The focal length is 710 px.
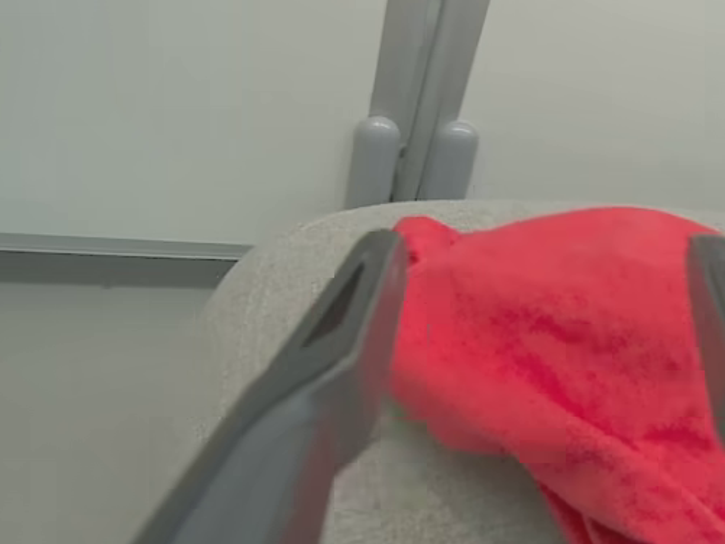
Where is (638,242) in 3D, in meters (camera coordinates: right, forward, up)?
(0.088, 0.217, 0.009)

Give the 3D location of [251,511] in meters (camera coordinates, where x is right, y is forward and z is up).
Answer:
(-0.010, 0.074, -0.023)

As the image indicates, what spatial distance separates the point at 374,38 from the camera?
1.867 feet

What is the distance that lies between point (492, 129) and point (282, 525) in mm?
598

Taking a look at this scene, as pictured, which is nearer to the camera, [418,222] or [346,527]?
[346,527]

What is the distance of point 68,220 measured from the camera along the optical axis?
26.72 inches

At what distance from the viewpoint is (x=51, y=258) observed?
0.77 metres

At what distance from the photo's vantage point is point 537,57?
587mm

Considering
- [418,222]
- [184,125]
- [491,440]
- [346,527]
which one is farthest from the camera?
[184,125]

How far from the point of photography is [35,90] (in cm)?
58.7

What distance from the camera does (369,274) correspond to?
102 mm

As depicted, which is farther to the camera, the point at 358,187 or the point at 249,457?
the point at 358,187

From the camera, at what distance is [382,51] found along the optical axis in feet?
1.90

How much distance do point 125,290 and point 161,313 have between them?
0.153 feet

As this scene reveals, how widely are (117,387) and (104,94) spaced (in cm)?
24.9

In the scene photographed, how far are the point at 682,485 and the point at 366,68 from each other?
0.48m

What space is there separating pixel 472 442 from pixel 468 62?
1.445 ft

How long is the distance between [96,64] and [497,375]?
1.557ft

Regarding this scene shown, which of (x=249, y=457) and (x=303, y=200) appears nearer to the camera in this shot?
(x=249, y=457)

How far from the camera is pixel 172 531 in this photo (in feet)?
0.23

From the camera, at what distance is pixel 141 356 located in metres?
0.70

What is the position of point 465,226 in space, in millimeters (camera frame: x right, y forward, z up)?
(51, 356, 22)

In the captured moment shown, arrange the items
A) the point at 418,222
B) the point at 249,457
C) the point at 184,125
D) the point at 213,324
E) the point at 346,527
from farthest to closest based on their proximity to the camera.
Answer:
the point at 184,125 > the point at 213,324 > the point at 418,222 > the point at 346,527 > the point at 249,457
